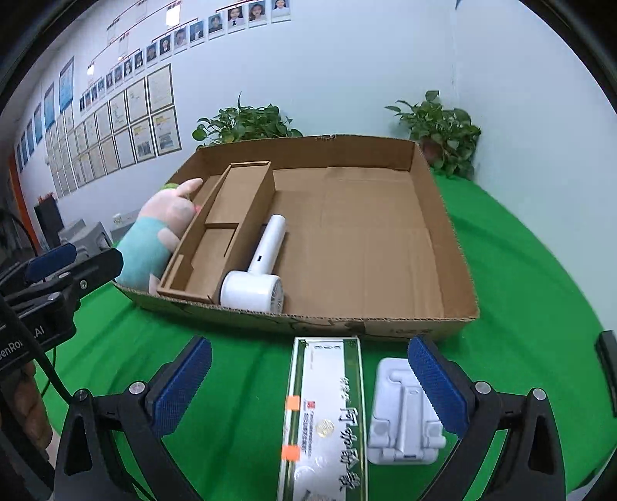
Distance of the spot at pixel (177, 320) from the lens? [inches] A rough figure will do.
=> ~11in
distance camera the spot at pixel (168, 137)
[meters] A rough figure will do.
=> ~1.23m
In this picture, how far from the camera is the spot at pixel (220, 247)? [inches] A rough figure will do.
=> ~12in
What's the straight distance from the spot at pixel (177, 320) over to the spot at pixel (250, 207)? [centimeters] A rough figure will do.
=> ~19cm
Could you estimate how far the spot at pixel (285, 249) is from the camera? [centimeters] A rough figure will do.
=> ~33cm
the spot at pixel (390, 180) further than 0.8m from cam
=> no
